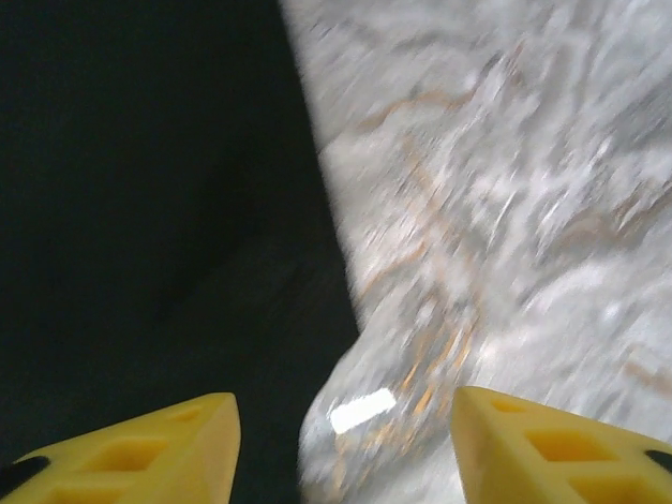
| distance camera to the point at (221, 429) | 3.3 inches |
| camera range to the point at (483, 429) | 2.9 inches |
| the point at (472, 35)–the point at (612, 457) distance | 5.2 inches |
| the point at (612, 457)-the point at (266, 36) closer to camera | The point at (612, 457) |
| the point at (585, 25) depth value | 5.9 inches |
